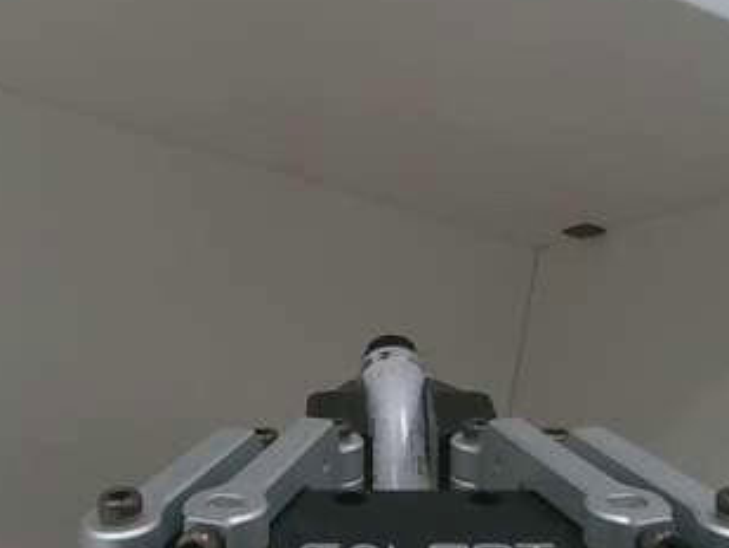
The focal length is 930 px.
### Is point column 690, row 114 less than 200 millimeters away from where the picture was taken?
no

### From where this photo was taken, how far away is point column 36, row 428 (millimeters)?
380 millimeters

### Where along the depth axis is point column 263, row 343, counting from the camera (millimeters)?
415 millimeters

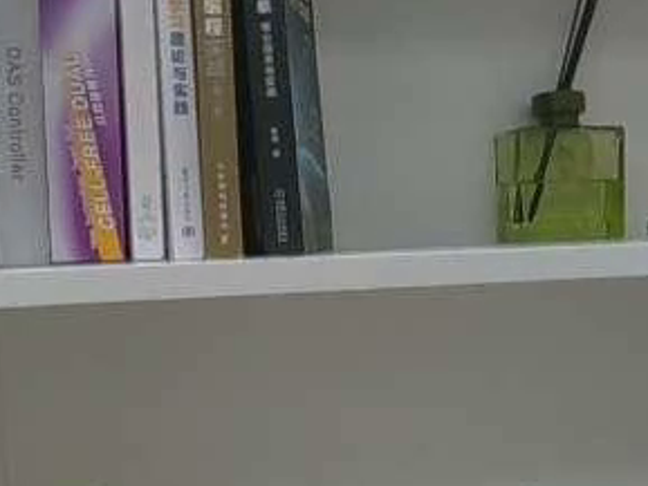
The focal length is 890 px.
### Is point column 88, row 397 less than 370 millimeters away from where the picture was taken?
no

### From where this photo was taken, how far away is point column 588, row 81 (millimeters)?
757 millimeters

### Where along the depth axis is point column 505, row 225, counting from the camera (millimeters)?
717 millimeters

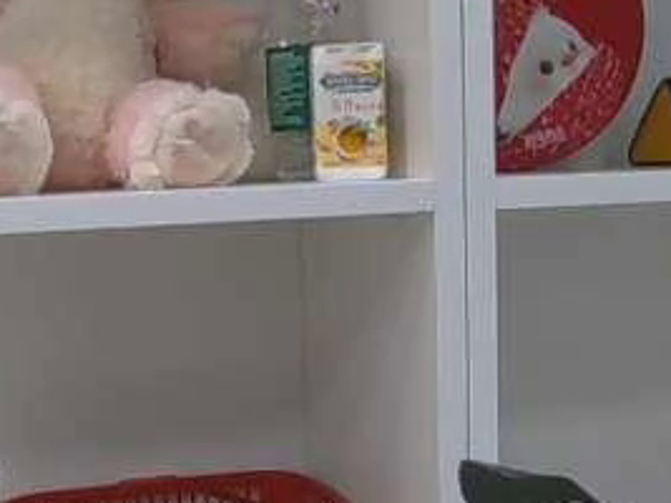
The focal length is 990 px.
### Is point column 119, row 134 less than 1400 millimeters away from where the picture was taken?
yes

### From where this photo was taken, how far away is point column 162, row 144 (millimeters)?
543 millimeters

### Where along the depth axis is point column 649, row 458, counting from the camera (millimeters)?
918 millimeters

